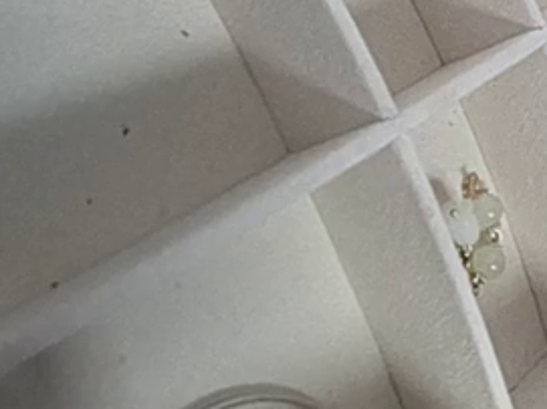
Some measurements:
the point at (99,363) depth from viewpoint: 12.2 cm
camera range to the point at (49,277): 11.9 cm
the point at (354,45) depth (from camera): 11.7 cm
